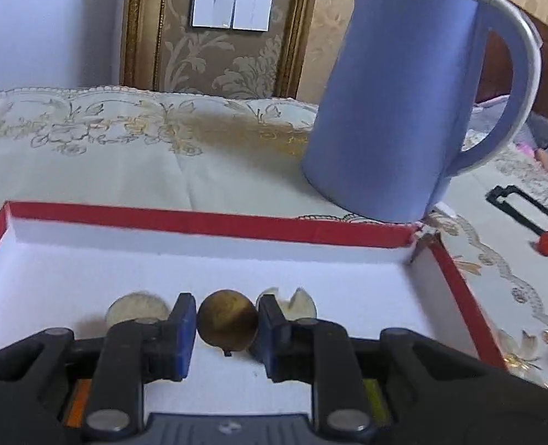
What distance is there between the small brown round fruit at (227, 318) and the red tray at (210, 223)? Roughly is fine.
14 cm.
What's the depth to point (407, 112)? Roughly is fine.
33 cm.
Point (118, 167) nearer to the lens than the small brown round fruit at (227, 318)? (yes/no)
No.
How far back from the lens is the red tray at (210, 223)? Roughly is fine.
28 cm.
Would point (364, 128) be more than 70 cm from the camera in this shot? (yes/no)
No.
What is the depth value of point (58, 117)? Roughly is fine.
42 cm.
